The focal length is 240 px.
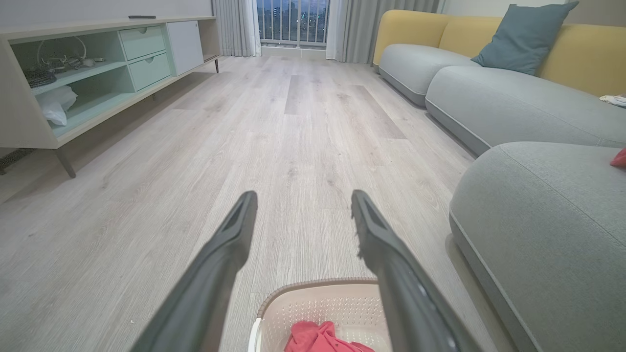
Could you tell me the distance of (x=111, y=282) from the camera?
1.879 ft

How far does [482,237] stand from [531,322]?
18.2 centimetres

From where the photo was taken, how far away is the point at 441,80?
1532 mm

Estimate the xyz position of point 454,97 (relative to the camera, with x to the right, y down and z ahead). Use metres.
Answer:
(0.840, -0.417, 1.392)

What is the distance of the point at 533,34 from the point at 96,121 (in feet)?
7.704

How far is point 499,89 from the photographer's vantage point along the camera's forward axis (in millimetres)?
1095

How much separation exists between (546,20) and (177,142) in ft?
7.217

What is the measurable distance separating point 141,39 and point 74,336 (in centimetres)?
130.0

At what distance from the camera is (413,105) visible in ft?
6.321

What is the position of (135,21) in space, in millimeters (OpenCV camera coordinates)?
(-851, -717, 1128)

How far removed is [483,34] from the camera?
191.1cm

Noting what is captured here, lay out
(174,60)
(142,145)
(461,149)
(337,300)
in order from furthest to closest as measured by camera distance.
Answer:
(174,60) > (461,149) > (142,145) > (337,300)

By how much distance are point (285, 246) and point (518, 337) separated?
1.800 feet

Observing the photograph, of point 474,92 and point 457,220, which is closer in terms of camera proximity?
point 457,220

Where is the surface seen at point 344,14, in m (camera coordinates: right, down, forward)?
(0.472, -2.168, 3.337)

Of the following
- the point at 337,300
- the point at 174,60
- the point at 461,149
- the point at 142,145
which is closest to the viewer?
the point at 337,300

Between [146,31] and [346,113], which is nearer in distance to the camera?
[146,31]

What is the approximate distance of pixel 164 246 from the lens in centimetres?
67.3

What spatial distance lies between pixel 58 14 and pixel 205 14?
2170mm

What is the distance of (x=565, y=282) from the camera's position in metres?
0.353

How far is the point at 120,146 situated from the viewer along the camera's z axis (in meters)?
1.118

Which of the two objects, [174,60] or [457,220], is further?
[174,60]

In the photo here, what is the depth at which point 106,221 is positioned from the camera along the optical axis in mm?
735
